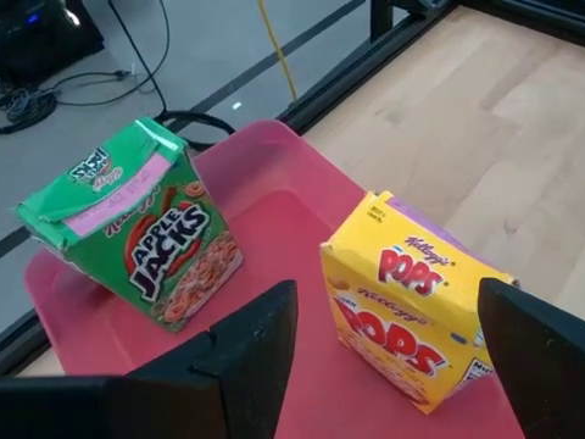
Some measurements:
Operator: which direction in depth does the yellow cereal box @ (404, 274) travel to get to the pink tray @ (285, 196): farther from the camera or closer to it?
(A) farther
(B) closer
Robot: (A) farther
Operator: Is the offset between the yellow cereal box @ (404, 274) and the gripper's pointing line at most 3 cm?
(A) Yes
(B) No
Robot: (A) Yes
Operator: Name the horizontal side of the gripper, as seen in the picture, where the green packet is.
(A) left
(B) right
Robot: (A) left
